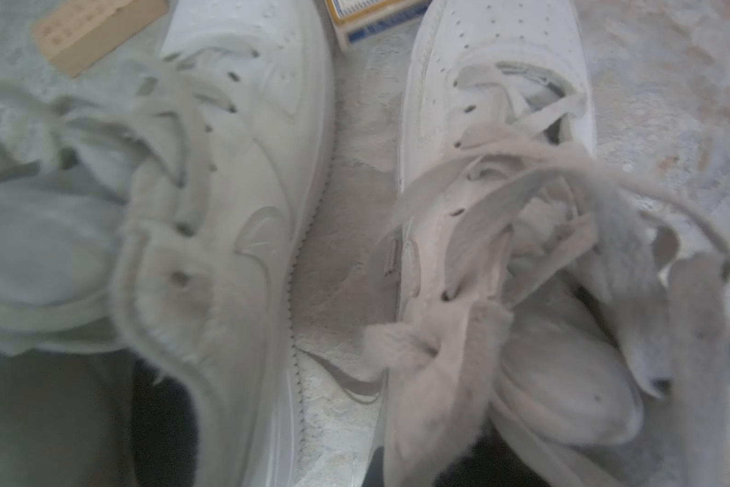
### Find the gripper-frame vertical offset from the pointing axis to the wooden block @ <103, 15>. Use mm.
135 up

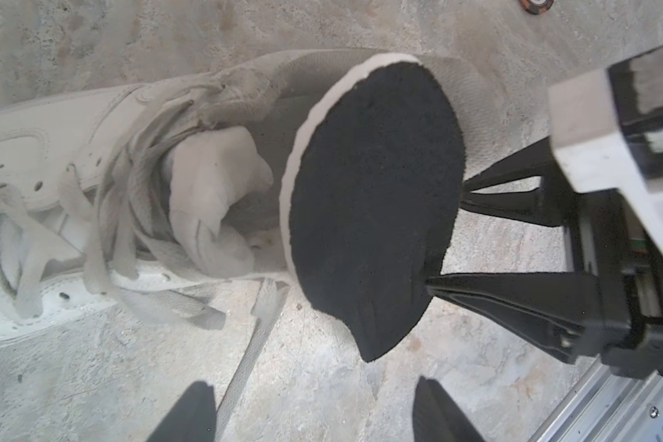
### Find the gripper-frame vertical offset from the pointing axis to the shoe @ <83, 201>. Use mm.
14 up

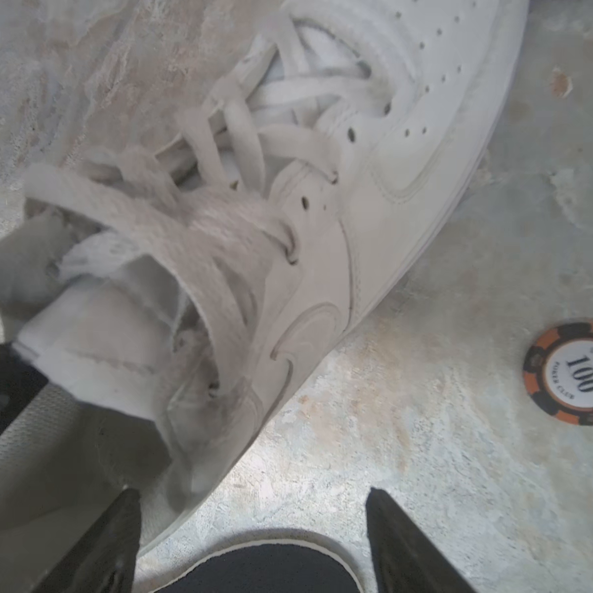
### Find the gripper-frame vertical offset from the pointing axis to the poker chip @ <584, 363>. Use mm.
9 up

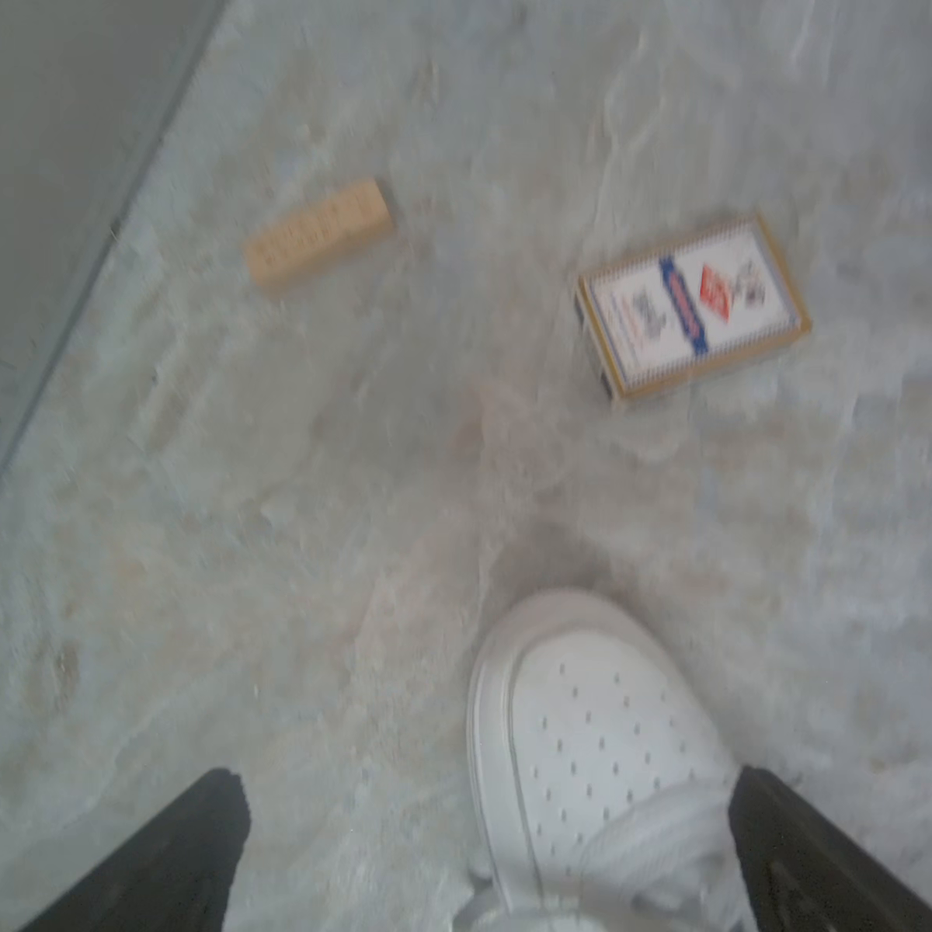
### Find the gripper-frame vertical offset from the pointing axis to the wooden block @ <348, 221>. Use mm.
82 up

